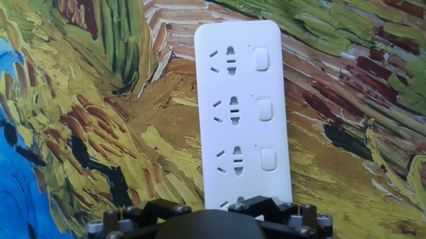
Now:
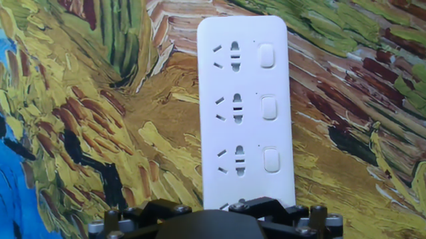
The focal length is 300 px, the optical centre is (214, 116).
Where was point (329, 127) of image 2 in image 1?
[324, 125]
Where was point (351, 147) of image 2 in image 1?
[346, 143]
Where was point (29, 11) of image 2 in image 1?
[34, 24]
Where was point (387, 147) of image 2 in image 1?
[382, 143]
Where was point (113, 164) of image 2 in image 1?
[118, 167]
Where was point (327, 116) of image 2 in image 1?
[323, 114]
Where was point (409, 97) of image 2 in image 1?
[403, 93]
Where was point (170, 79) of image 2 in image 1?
[169, 84]
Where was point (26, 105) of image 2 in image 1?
[34, 114]
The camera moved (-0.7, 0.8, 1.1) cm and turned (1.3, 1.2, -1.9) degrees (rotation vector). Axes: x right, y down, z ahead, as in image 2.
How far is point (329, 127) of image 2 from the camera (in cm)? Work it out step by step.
Same point in image 1: (324, 125)
Lens distortion: small
Without the rotation = (324, 125) rotated by (-1.3, -1.2, 1.9) degrees = (317, 135)
Shift in x = 317 - 329 = -12 px
Pixels from centre = 317 - 214 = 103 px
Depth = (focal length * move right - pixels from centre * move ahead) / shift = (300 * (-0.7) - 103 * 1.1) / (-12) = (-210 - 113.3) / (-12) = -323.3 / (-12) = 26.9 cm
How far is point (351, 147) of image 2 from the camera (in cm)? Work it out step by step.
Same point in image 1: (346, 143)
Lens distortion: small
Without the rotation = (346, 143) rotated by (-1.3, -1.2, 1.9) degrees = (338, 154)
Shift in x = 338 - 351 = -13 px
Pixels from centre = 338 - 214 = 124 px
Depth = (focal length * move right - pixels from centre * move ahead) / shift = (300 * (-0.7) - 124 * 1.1) / (-13) = (-210 - 136.4) / (-13) = -346.4 / (-13) = 26.6 cm
